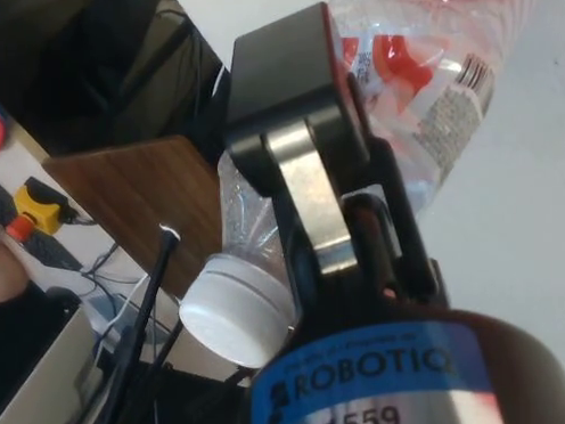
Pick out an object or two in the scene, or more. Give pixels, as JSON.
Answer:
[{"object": "bottle", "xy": [432, 92]}]

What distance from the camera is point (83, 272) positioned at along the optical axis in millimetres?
1460

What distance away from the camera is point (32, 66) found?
150.1 centimetres

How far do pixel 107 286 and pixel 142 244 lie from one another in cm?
35.7

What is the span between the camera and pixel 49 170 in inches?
44.14

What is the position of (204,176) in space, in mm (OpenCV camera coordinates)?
(-100, -46, 886)

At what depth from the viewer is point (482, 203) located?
0.62 meters

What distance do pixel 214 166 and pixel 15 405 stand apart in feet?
2.14

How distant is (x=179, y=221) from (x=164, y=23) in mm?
897

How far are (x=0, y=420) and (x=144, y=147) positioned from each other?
24.28 inches

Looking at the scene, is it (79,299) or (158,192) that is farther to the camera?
(79,299)

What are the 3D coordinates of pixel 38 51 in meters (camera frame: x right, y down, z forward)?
(-0.531, -0.348, 1.505)

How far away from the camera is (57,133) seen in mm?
1578

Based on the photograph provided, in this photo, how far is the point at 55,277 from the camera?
1.61 metres

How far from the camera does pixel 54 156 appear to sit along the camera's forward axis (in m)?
1.17

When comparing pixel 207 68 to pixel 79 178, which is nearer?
pixel 79 178

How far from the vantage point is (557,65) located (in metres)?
0.48
